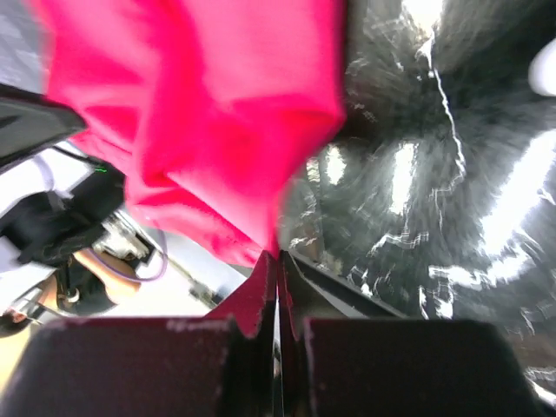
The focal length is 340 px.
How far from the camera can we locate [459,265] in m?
0.143

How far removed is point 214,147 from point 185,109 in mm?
23

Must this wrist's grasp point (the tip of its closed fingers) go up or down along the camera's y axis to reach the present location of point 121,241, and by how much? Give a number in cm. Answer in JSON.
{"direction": "down", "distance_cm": 9.5}

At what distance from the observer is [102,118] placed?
0.212 meters

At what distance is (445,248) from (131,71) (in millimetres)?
178

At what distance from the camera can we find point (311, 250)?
9.40 inches

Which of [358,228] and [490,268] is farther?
[358,228]

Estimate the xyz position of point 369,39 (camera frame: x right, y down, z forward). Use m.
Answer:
(0.025, -0.048, 0.094)

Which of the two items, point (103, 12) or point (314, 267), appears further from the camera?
point (314, 267)

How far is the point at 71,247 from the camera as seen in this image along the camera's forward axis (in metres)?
0.427

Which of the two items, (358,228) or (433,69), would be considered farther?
(358,228)

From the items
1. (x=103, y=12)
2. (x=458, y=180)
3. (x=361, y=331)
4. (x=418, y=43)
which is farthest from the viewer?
(x=103, y=12)

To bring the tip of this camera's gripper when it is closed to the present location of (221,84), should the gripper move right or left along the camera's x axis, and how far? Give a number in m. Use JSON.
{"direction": "left", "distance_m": 0.023}

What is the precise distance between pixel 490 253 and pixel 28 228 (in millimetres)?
460

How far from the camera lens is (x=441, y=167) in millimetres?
111

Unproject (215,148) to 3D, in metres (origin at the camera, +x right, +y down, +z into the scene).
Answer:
(-0.031, -0.030, 0.158)

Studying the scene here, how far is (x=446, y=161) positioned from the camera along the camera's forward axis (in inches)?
4.25

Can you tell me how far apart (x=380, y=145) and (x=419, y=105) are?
0.078ft

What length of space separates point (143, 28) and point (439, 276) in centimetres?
17.6

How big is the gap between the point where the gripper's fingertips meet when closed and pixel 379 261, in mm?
67

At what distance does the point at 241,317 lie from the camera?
0.077 metres

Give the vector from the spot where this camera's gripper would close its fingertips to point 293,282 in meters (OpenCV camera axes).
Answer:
(0.005, 0.002, -0.045)

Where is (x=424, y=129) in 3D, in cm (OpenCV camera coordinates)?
(4.4, -2.5, 10.5)

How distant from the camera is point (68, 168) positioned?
1.694 feet

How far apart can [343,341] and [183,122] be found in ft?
0.493

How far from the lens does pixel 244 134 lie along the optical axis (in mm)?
149

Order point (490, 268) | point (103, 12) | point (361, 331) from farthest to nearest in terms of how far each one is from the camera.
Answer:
1. point (103, 12)
2. point (490, 268)
3. point (361, 331)
